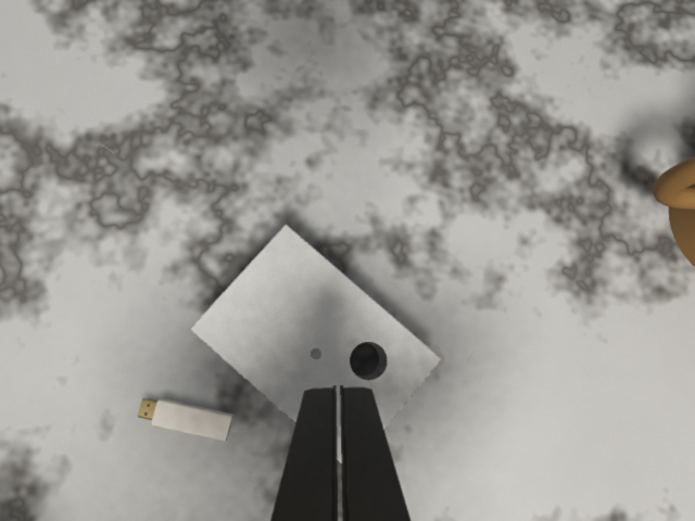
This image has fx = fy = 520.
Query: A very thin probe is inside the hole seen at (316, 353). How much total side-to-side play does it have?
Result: 0.4 centimetres
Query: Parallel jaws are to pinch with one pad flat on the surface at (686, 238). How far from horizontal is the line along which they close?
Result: 2°
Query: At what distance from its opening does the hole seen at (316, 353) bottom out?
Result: 0.4 centimetres
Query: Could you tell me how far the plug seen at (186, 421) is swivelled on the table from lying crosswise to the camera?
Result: 13°
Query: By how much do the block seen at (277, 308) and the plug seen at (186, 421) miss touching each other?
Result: 1.8 centimetres
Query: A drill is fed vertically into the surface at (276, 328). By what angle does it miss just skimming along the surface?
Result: 90°
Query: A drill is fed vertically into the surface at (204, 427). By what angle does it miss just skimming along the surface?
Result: 90°
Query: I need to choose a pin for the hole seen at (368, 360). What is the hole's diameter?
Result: 1.5 centimetres
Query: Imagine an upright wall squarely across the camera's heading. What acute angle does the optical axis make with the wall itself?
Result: 10°
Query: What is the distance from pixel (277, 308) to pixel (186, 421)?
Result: 6.5 centimetres
